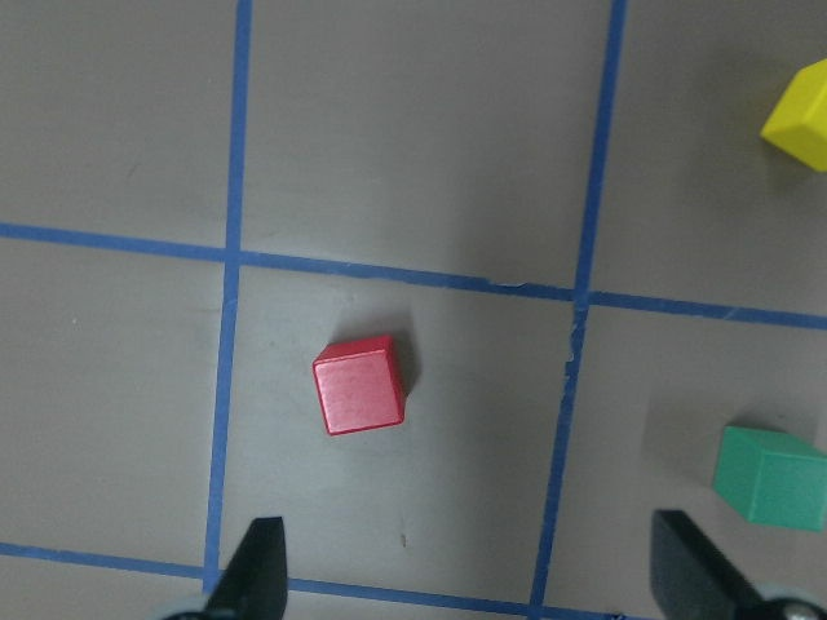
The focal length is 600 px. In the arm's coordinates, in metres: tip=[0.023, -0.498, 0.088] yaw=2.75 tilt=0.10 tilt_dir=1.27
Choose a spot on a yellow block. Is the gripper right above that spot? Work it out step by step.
Yellow block: at (796, 123)
Where the gripper would land: (434, 318)
Error right in the picture ≈ 0.215 m
Error up in the picture ≈ 0.120 m
Picture right, in the arm's axes = (cos(yaw), sin(yaw)) = (cos(2.75), sin(2.75)) = (-0.924, 0.382)
Picture up, in the arm's axes = (-sin(yaw), cos(yaw)) = (-0.382, -0.924)
Move = error right × picture right + error up × picture up = 0.215 × (-0.924, 0.382) + 0.120 × (-0.382, -0.924) = (-0.244, -0.029) m
Target = tip + move = (0.023, -0.498) + (-0.244, -0.029) = (-0.221, -0.527) m
Distance to move = √((-0.244)² + (-0.029)²) = 0.246 m
Lined up (within 0.02 m)? 0.246 ≥ 0.02, so no
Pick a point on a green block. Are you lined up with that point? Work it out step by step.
Green block: at (770, 477)
Where the gripper would land: (434, 318)
Error right in the picture ≈ 0.204 m
Error up in the picture ≈ -0.090 m
Picture right, in the arm's axes = (cos(yaw), sin(yaw)) = (cos(2.75), sin(2.75)) = (-0.924, 0.382)
Picture up, in the arm's axes = (-sin(yaw), cos(yaw)) = (-0.382, -0.924)
Move = error right × picture right + error up × picture up = 0.204 × (-0.924, 0.382) + (-0.090) × (-0.382, -0.924) = (-0.154, 0.161) m
Target = tip + move = (0.023, -0.498) + (-0.154, 0.161) = (-0.131, -0.337) m
Distance to move = √((-0.154)² + 0.161²) = 0.223 m
Lined up (within 0.02 m)? 0.223 ≥ 0.02, so no
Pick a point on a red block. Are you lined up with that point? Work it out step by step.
Red block: at (357, 375)
Where the gripper would land: (434, 318)
Error right in the picture ≈ -0.048 m
Error up in the picture ≈ -0.023 m
Picture right, in the arm's axes = (cos(yaw), sin(yaw)) = (cos(2.75), sin(2.75)) = (-0.924, 0.382)
Picture up, in the arm's axes = (-sin(yaw), cos(yaw)) = (-0.382, -0.924)
Move = error right × picture right + error up × picture up = -0.048 × (-0.924, 0.382) + (-0.023) × (-0.382, -0.924) = (0.053, 0.003) m
Target = tip + move = (0.023, -0.498) + (0.053, 0.003) = (0.076, -0.495) m
Distance to move = √(0.053² + 0.003²) = 0.053 m
Lined up (within 0.02 m)? 0.053 ≥ 0.02, so no
